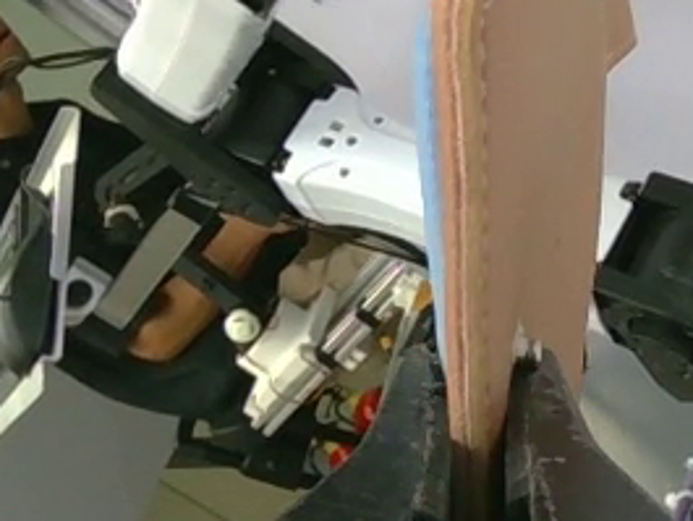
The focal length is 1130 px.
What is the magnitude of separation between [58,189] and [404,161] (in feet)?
0.99

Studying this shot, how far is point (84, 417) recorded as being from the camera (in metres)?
2.41

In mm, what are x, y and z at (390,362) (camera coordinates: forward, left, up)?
(1470, -62, -131)

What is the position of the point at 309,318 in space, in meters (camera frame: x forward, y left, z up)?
(1.527, 0.043, -0.076)

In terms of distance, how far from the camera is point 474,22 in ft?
0.32

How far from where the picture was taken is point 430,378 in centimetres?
12.8

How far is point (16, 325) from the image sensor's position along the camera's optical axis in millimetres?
772

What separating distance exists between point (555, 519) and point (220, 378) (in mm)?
1566

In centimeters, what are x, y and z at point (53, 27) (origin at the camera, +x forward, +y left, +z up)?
(87.2, 21.5, 17.4)

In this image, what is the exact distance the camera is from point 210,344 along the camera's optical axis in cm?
160.9

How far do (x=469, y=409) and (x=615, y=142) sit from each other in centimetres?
75.6

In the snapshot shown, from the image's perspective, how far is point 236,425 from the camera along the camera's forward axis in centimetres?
172.3

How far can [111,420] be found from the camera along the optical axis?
243.8 cm

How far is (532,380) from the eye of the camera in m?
0.12

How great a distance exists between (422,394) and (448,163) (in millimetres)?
30

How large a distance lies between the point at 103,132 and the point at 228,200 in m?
0.24

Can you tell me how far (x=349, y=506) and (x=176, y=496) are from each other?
2999 mm

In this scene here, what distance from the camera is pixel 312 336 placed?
1490 millimetres
